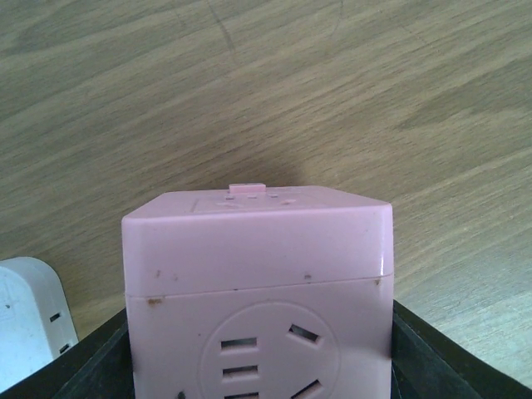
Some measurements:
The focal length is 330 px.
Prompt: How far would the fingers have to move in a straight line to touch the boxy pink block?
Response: About 2.9cm.

